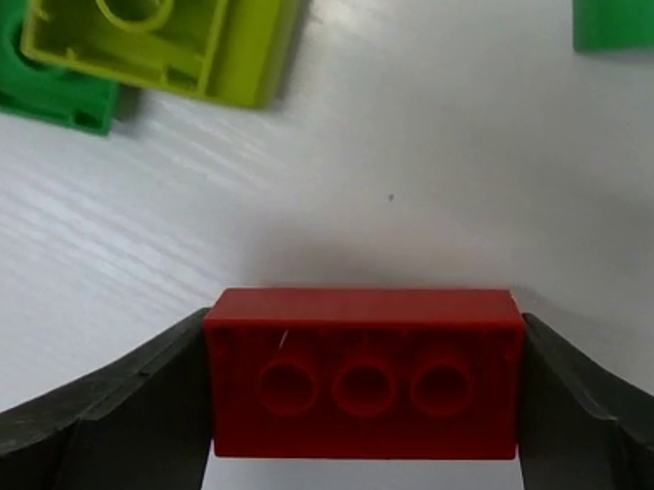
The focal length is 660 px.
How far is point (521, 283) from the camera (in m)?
0.162
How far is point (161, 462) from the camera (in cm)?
10.7
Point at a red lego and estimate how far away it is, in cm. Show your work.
Pixel: (362, 395)
Edge pixels: (362, 459), (364, 290)
Apparent size = √((364 − 362)² + (459 − 290)²) = 169 px
Actual size ≈ 3.7 cm
Depth = focal length × actual size / apparent size = 660 × 3.7 / 169 = 14.4 cm
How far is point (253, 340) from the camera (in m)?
0.136
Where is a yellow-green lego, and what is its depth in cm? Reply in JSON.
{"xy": [161, 5], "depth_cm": 12.1}
